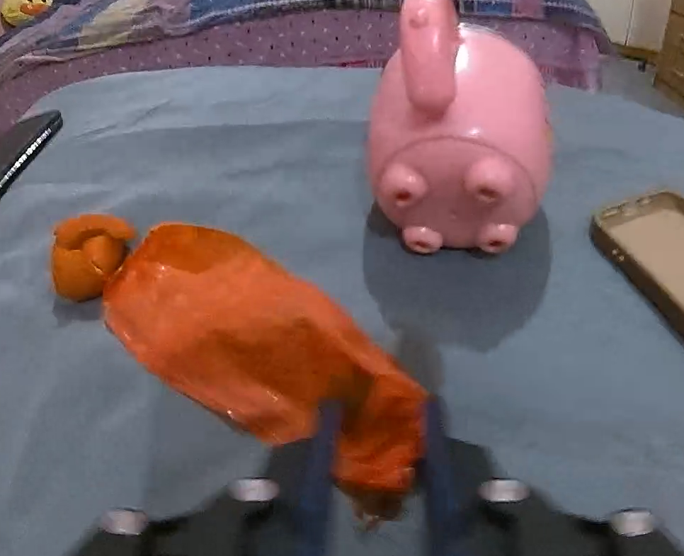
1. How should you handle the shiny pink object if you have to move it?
Gently, with a secure grip
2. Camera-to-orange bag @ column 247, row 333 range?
13.3cm
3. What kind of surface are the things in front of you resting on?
They are resting on a flat surface covered with a plain grey-blue cloth.
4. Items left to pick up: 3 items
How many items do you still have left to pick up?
I still have 3 items left to pick up.
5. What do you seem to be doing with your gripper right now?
Gripping a crumpled orange item
